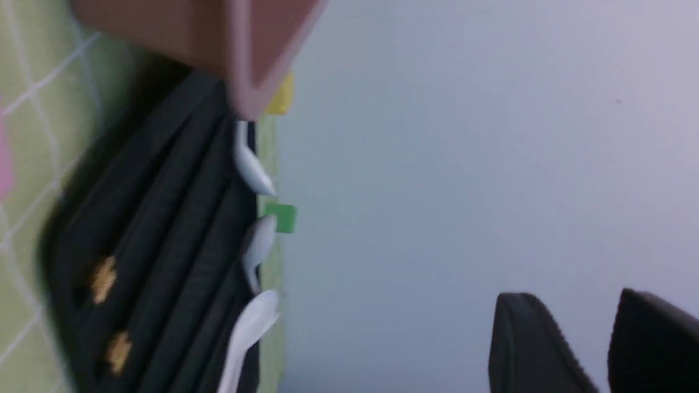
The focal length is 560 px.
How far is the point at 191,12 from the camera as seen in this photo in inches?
9.00

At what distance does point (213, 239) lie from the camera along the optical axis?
506 millimetres

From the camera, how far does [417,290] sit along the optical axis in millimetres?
841

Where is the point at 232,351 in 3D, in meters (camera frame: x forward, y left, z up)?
(0.605, 0.125, -0.166)

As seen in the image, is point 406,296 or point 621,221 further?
point 406,296

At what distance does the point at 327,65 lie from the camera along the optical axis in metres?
0.640

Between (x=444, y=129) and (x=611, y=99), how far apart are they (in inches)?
7.22

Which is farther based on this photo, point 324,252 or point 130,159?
point 324,252

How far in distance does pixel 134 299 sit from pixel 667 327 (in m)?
0.327

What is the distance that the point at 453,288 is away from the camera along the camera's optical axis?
0.828m

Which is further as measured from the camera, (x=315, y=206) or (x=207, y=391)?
(x=315, y=206)

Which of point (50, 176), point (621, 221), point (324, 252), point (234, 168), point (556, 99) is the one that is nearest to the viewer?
point (50, 176)

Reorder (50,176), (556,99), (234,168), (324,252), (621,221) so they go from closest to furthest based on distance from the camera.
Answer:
(50,176) < (234,168) < (556,99) < (621,221) < (324,252)

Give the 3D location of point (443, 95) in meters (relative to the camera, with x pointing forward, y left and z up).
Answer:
(0.639, -0.108, 0.115)

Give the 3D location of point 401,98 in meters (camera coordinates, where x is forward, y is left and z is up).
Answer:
(0.650, -0.060, 0.114)

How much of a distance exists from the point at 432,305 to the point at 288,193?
0.286 metres

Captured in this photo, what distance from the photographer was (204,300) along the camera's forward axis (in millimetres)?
516

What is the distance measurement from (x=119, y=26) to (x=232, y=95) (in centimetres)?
6.3

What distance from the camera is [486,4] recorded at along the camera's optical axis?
56.8 cm

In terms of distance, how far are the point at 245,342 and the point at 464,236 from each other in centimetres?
32.3

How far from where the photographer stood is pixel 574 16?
0.561 meters

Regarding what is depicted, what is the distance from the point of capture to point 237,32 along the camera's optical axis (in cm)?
21.8

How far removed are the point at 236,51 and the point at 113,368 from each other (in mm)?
216
